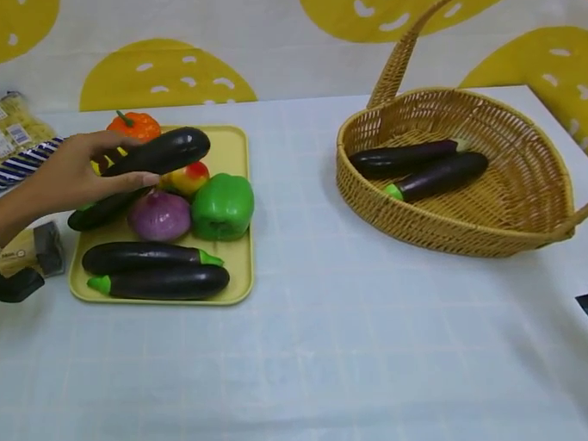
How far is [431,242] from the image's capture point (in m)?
0.533

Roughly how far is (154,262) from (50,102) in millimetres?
389

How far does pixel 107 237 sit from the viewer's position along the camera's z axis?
47.0cm

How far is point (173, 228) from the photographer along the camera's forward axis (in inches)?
18.04

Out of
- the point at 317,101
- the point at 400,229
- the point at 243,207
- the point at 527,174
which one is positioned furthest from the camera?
the point at 317,101

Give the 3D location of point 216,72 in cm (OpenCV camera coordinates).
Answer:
(-11.9, -25.9, 60.0)

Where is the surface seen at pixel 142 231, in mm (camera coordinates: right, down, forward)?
(-176, 16, 447)

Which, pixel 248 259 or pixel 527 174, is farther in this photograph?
pixel 527 174

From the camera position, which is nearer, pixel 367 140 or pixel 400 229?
pixel 400 229

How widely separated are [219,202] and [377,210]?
0.629ft

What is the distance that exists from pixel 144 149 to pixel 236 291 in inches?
8.42

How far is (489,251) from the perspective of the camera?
53.9 centimetres

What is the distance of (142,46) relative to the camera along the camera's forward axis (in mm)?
535

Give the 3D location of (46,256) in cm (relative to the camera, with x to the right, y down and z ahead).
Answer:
(-28.9, 5.1, 42.6)

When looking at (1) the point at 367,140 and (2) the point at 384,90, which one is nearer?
(2) the point at 384,90

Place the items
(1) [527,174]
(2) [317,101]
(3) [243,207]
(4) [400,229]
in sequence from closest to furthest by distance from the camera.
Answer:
(3) [243,207] < (4) [400,229] < (1) [527,174] < (2) [317,101]

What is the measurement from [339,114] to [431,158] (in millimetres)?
159

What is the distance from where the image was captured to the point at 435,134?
665mm

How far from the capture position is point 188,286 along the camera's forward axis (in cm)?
45.8

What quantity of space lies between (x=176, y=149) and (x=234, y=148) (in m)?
0.212

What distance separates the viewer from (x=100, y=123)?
1.956 ft

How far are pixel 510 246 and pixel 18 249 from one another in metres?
0.560

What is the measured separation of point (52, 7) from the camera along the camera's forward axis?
45.6 cm
